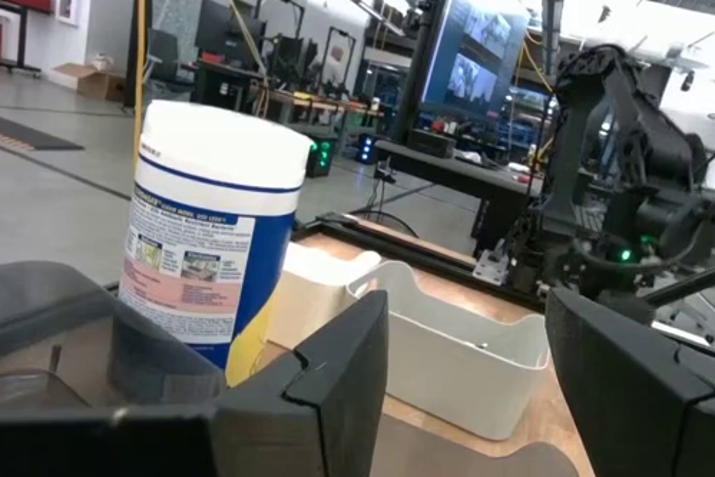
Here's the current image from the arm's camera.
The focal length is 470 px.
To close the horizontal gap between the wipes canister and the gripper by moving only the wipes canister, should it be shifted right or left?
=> Right
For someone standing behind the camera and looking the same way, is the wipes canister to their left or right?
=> Left
